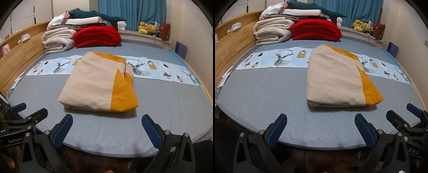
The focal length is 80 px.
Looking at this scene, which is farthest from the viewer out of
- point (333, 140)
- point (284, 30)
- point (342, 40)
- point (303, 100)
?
point (342, 40)

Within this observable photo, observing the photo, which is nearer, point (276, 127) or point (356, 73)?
point (276, 127)

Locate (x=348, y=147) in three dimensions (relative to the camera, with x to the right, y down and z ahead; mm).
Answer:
(92, 192, 213)

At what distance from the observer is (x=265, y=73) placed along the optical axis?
1.355ft

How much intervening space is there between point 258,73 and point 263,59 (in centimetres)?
19.1

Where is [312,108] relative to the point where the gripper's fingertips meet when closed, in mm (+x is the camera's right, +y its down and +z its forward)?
(-34, 35, 168)

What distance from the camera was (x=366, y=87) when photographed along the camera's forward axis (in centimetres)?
29.8

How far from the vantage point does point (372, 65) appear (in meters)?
0.574

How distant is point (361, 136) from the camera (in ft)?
0.772

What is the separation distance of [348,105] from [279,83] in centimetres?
32.9

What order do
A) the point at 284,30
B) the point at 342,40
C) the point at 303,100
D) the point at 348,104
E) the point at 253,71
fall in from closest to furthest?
the point at 348,104 → the point at 303,100 → the point at 253,71 → the point at 284,30 → the point at 342,40

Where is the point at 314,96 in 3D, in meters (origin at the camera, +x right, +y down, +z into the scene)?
(-0.020, 0.020, 0.258)

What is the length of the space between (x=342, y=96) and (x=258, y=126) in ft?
1.099

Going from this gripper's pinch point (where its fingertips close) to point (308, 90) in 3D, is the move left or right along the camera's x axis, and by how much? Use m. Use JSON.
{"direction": "left", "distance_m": 0.042}

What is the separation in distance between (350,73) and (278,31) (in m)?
0.916

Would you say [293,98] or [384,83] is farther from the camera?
[384,83]

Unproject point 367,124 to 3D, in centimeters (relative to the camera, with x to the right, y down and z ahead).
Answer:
(5.7, 4.2, 8.2)

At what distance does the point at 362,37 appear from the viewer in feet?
3.680

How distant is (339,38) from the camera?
2.690 feet

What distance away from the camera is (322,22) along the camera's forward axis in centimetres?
64.2

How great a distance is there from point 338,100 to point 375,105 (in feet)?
0.696

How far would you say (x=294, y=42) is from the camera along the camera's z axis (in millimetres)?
747

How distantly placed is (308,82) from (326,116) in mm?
140

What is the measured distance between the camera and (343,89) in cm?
28.3

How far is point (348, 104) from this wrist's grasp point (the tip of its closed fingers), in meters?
0.164

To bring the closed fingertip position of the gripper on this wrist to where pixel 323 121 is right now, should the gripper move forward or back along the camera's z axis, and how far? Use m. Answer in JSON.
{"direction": "forward", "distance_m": 0.140}

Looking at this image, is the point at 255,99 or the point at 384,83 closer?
the point at 255,99
